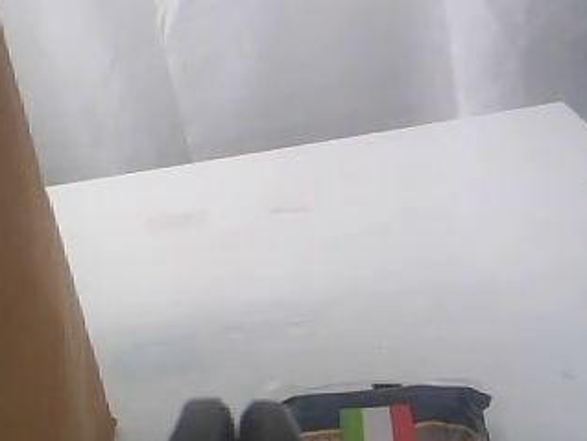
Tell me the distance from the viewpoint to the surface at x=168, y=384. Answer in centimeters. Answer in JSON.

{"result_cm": 46.2}

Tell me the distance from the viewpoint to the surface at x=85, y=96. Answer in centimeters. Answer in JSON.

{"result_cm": 81.9}

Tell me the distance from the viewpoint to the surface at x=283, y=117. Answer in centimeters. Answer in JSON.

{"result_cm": 81.9}

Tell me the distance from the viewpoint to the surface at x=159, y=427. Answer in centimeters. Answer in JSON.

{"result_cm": 43.1}

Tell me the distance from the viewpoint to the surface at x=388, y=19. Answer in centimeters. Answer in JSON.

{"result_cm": 77.4}

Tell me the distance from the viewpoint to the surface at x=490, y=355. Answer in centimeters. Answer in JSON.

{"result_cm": 45.3}

